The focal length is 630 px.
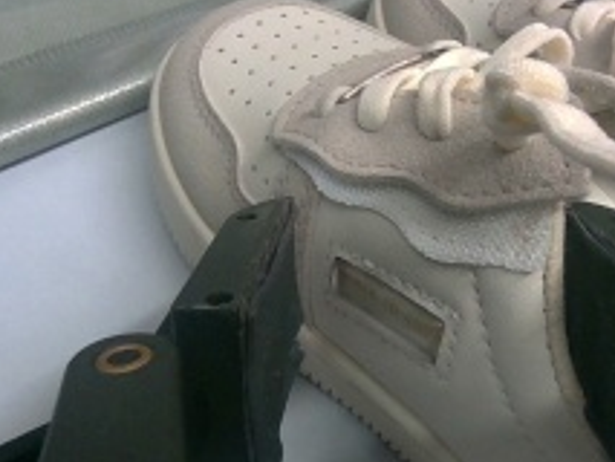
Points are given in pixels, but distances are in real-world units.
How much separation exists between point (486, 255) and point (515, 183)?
0.036 feet

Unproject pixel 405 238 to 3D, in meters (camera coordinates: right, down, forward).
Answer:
(0.017, 0.001, 0.107)

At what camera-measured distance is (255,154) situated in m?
0.117

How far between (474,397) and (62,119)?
121mm

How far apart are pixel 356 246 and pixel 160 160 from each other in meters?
0.055

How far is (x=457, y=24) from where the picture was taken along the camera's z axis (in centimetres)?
16.8

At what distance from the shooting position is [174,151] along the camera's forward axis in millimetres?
140

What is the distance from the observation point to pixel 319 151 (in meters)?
0.106

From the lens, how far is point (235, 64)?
142 mm

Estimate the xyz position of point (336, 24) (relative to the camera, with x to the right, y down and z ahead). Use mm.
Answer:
(7, -49, 150)

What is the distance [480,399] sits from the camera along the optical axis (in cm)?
10.2

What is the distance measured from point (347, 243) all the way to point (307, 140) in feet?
0.066

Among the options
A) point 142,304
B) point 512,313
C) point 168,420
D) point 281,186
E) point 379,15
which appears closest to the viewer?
point 168,420

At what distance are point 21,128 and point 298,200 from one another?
89 mm

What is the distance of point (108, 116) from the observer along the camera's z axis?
0.170 metres

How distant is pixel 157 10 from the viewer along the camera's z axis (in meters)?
0.195

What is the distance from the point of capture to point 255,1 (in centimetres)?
15.4

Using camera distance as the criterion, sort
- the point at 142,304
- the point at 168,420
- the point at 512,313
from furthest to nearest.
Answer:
the point at 142,304, the point at 512,313, the point at 168,420

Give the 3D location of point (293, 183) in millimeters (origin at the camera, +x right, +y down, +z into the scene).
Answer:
(-2, -8, 106)

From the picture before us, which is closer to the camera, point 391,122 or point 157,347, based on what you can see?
point 157,347

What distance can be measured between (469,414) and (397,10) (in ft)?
0.394

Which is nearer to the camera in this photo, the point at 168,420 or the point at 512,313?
the point at 168,420
